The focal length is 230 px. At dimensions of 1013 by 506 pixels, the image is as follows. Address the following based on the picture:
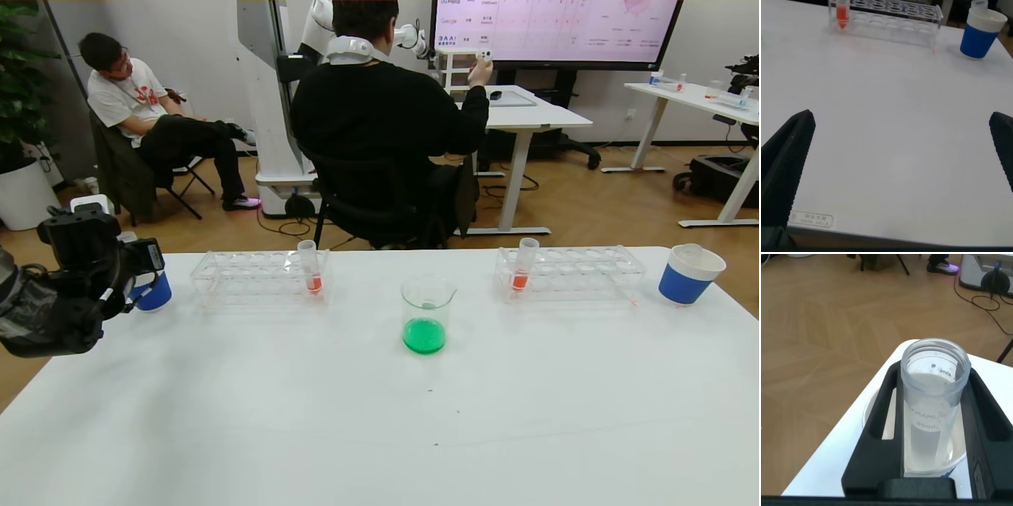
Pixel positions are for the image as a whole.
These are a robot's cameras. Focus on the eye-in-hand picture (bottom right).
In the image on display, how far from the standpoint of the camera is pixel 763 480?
3.213 ft

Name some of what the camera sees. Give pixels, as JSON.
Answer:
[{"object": "clear tube", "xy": [932, 415]}]

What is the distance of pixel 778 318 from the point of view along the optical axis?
66.95 inches

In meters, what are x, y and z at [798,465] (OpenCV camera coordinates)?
(-0.369, 0.361, 1.000)

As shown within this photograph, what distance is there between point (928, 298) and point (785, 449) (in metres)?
1.330

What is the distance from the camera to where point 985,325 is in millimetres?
1392

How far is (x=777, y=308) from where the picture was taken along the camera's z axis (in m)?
1.785

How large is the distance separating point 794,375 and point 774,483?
578 millimetres

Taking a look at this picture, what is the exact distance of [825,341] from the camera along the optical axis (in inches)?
58.39

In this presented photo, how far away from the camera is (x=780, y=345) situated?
150.2 cm

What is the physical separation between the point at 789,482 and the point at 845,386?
1.630 feet

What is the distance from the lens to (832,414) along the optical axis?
3.712ft

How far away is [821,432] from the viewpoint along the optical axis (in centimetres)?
108.2

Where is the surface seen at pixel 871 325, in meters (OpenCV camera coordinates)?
(-0.096, -0.362, 1.526)

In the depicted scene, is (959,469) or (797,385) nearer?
(959,469)

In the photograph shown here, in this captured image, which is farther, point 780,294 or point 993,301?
point 780,294

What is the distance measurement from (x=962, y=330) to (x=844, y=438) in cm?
131.5

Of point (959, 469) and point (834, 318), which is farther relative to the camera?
point (834, 318)
